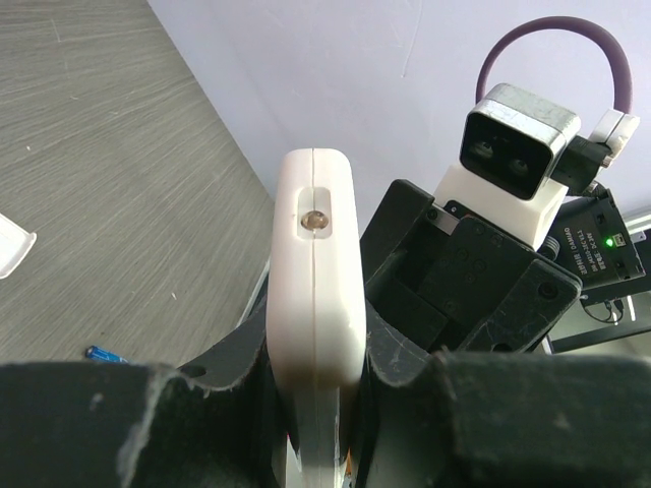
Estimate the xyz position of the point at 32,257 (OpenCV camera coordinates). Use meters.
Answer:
(-0.236, 0.009, 0.316)

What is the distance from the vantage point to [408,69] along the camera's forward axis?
65.2 cm

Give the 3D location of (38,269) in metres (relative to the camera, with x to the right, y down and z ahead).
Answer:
(-0.231, 0.019, 0.316)

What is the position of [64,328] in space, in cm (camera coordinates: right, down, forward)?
(-21.1, 6.7, 31.8)

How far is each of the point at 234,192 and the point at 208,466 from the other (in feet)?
2.025

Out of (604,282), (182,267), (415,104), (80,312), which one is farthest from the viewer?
(415,104)

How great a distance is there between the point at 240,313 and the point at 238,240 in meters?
0.118

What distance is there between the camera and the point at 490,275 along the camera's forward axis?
0.190 meters

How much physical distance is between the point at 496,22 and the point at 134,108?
0.540 metres

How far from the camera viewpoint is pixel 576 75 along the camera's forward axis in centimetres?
62.7

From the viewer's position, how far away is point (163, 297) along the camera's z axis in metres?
0.425

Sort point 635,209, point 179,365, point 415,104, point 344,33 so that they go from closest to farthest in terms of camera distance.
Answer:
1. point 179,365
2. point 344,33
3. point 415,104
4. point 635,209

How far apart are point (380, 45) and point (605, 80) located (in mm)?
360

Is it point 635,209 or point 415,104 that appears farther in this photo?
point 635,209

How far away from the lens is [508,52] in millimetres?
620

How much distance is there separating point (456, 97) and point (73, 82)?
0.550 m

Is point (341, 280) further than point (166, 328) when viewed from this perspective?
No

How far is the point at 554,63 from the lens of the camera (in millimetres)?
622

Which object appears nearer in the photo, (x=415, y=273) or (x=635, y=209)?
(x=415, y=273)

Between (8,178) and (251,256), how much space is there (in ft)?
1.108

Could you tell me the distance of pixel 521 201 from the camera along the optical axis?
19.4 cm

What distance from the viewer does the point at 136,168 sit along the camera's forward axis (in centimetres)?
45.8

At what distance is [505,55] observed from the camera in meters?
0.623
